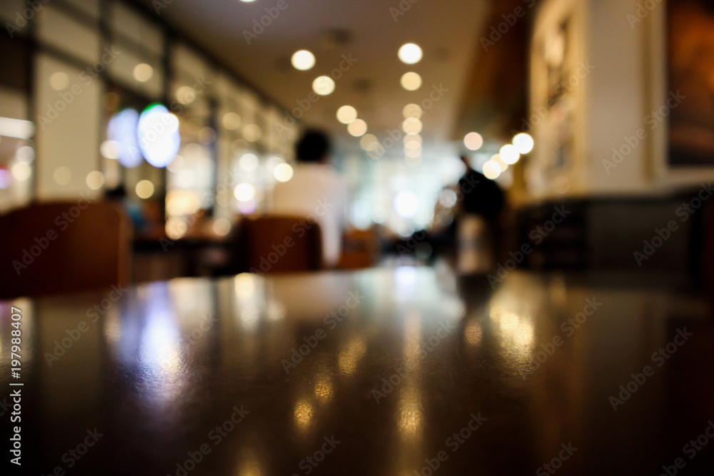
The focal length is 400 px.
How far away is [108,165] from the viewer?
434 centimetres

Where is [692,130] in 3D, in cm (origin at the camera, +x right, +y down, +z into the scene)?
(254, -81, 304)

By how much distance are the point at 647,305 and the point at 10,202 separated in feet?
24.3

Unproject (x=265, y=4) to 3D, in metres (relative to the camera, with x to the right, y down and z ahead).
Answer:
(-1.01, -2.56, 4.41)

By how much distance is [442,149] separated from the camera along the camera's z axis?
1298cm

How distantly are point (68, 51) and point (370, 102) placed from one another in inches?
220

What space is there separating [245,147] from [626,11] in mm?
5939

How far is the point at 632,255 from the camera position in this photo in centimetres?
327

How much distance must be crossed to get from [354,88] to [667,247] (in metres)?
5.79

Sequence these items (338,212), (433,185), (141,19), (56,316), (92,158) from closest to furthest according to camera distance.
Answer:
(56,316) < (338,212) < (92,158) < (141,19) < (433,185)

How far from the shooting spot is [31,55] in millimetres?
3412

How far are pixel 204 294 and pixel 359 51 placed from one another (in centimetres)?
584

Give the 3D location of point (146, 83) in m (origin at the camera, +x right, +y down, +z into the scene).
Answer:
(-2.55, -1.88, 4.88)

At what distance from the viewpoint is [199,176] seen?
6359 millimetres

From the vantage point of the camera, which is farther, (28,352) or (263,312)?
(263,312)

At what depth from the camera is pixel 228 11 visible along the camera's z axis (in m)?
4.68

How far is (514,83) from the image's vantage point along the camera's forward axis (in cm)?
625

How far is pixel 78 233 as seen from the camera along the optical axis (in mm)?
1166

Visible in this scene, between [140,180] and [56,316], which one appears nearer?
[56,316]

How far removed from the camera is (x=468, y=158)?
4.50 m

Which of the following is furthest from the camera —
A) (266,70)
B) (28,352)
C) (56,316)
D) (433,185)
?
(433,185)

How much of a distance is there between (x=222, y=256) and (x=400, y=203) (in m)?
11.9
